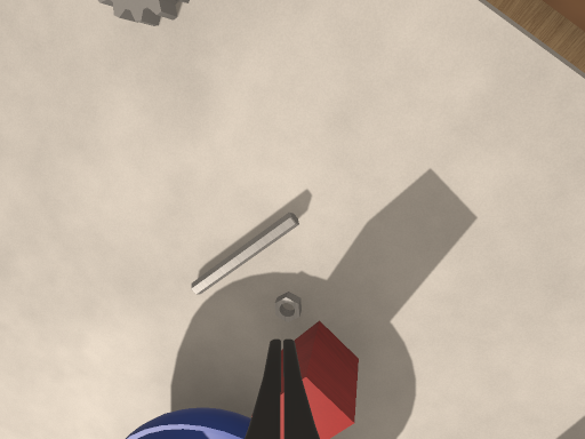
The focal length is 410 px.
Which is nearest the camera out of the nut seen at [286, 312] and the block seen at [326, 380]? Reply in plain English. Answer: The nearer one is the block.
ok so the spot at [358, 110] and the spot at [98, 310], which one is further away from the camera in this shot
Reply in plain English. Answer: Looks like the spot at [98, 310].
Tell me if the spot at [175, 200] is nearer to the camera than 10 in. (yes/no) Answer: Yes.
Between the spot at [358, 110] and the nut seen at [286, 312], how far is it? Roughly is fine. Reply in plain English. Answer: About 4 in.
